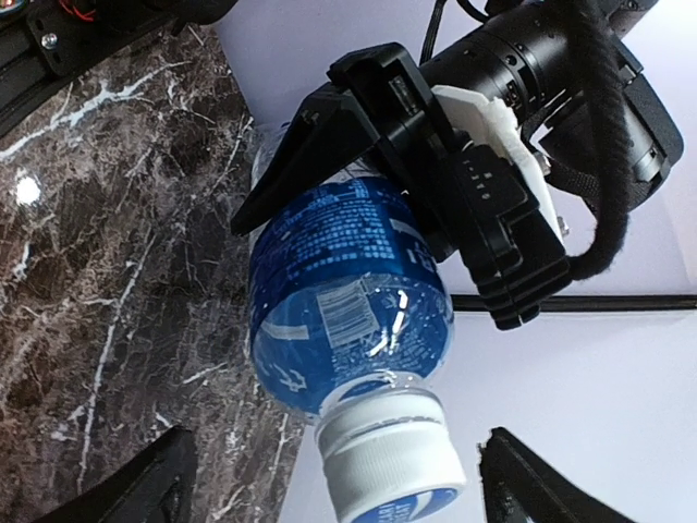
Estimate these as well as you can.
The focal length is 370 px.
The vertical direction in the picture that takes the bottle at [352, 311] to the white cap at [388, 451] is down.
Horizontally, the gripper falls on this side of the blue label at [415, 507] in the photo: left
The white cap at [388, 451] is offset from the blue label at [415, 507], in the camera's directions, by 0.006 metres left, 0.014 metres up and 0.000 metres back.
